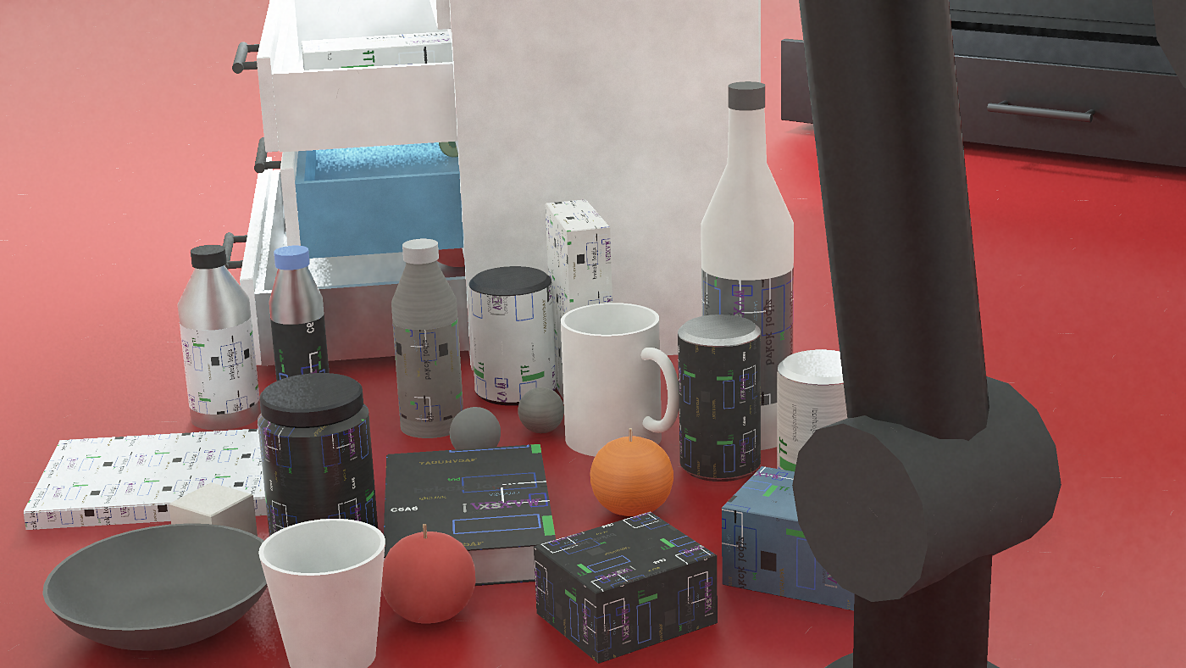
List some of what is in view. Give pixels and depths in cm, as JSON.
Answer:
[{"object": "box", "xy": [625, 586], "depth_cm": 118.5}]

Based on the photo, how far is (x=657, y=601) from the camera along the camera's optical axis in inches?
47.38

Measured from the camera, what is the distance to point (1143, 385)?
1619 millimetres

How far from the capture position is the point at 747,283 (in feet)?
4.792

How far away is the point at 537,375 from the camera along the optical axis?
161.5 centimetres

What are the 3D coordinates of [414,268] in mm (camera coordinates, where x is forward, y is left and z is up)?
(1522, 150, 55)

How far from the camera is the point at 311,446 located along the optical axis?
51.19 inches

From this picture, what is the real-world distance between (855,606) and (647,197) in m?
0.692

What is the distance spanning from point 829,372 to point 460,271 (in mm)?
691

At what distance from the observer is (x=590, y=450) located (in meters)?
1.510

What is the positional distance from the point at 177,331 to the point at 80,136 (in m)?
0.934

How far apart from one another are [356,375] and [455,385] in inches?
7.25

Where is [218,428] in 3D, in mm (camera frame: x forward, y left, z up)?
(1590, 329, -83)

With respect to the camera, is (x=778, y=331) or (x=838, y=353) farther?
(x=778, y=331)

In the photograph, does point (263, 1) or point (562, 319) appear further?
point (263, 1)

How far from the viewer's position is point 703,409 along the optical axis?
1.433m

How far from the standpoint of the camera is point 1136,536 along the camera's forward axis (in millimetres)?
1341
